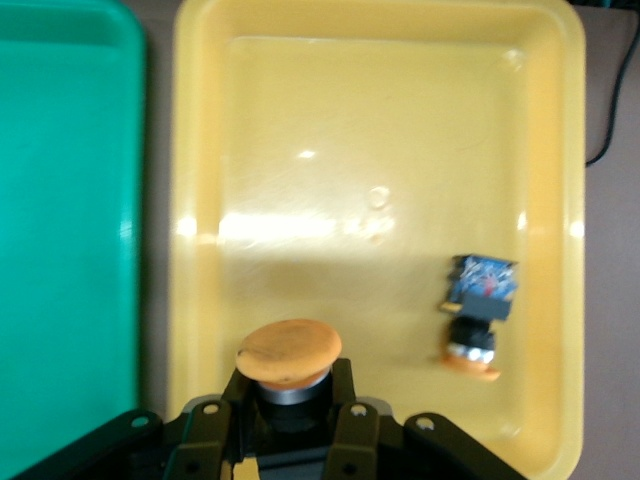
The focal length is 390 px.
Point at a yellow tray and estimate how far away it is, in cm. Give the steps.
Location: (363, 142)
Edges: (172, 237), (582, 239)
Apparent size = sqrt((582 - 172)^2 + (239 - 237)^2) = 410 px
Real size ≈ 26.5 cm
Distance = focal length * real size / apparent size = 390 * 26.5 / 410 = 25.2 cm
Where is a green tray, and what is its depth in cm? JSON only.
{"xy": [72, 54], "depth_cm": 26.3}
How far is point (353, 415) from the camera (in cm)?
11.4
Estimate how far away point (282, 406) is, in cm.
13.1
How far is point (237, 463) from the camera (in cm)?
12.7
